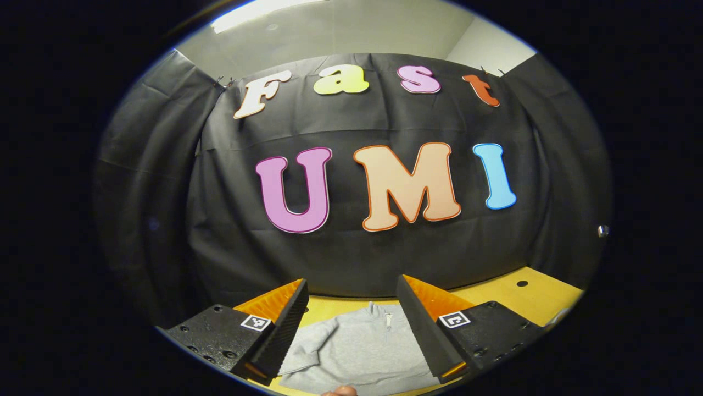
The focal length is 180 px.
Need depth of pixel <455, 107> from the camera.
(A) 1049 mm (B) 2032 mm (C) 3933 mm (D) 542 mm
D
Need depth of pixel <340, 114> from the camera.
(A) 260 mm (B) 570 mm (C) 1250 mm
B
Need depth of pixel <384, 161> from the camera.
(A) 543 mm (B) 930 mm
A
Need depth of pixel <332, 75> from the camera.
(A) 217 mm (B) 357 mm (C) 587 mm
C
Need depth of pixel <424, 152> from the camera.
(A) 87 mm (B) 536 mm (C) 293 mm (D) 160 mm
B
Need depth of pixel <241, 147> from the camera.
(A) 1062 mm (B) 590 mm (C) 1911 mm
B
